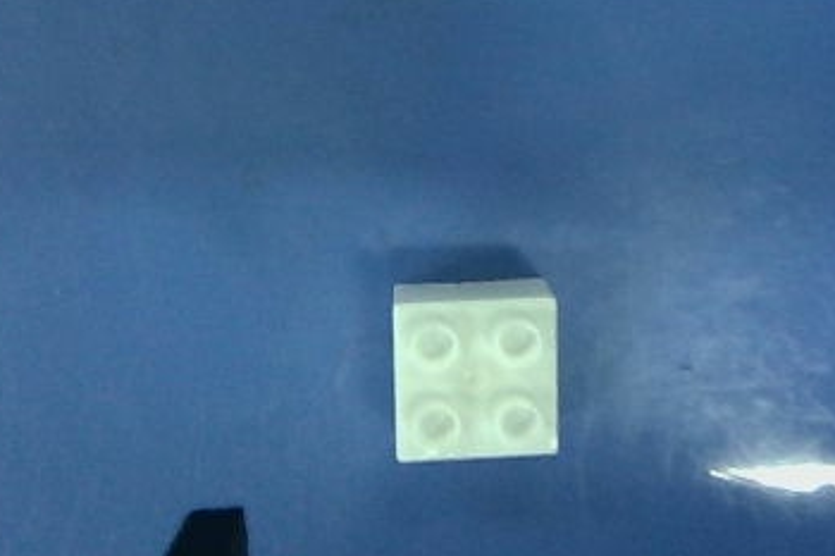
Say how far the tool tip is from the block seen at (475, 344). My estimate: 6.2 centimeters.
